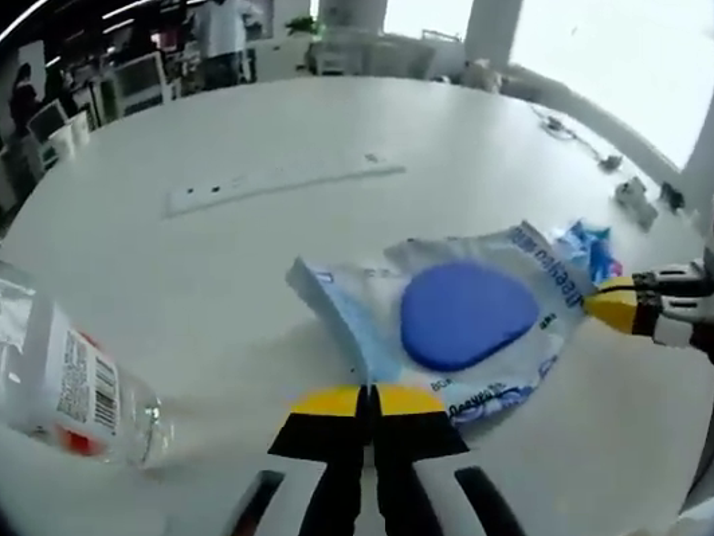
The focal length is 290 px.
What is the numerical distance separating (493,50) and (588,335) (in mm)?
2788

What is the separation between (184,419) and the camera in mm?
135

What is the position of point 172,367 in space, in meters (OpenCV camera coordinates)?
(-0.126, 0.068, 0.156)

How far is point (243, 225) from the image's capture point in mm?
253

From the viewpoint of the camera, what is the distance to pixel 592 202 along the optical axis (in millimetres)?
391

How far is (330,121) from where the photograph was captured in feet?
1.463

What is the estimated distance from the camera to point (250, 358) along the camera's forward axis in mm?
171

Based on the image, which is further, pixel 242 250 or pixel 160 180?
pixel 160 180

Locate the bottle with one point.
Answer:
[30,370]

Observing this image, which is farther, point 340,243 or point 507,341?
point 340,243

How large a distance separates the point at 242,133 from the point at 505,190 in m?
0.410

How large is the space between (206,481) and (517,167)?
1.829ft

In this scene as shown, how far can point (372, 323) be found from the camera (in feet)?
0.463

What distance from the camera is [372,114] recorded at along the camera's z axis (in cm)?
49.0

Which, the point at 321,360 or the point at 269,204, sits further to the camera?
the point at 269,204

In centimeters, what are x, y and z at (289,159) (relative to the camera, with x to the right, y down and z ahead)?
(-8.8, -14.0, 34.2)

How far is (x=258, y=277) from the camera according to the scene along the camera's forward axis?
215mm

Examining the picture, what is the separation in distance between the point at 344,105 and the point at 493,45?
8.056 ft
